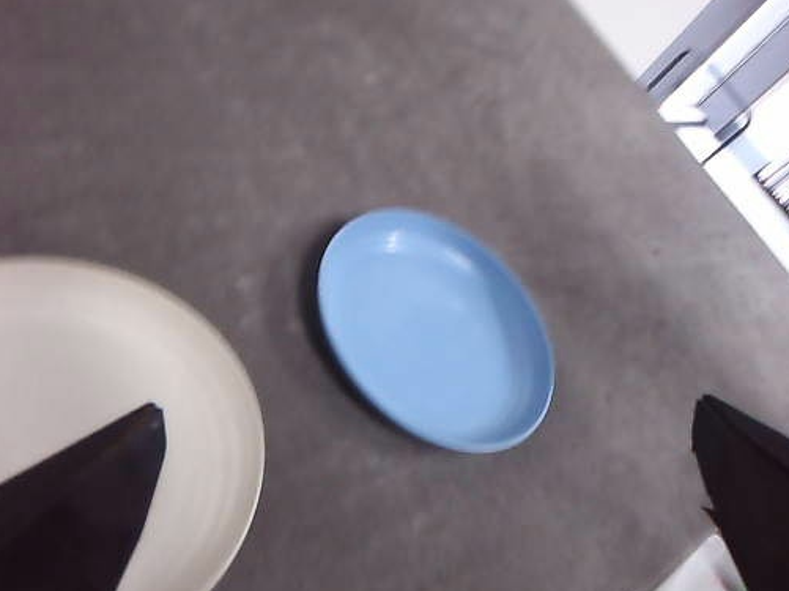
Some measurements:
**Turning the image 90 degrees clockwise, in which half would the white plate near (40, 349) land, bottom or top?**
Top

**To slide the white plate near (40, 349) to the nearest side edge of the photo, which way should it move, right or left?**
Left

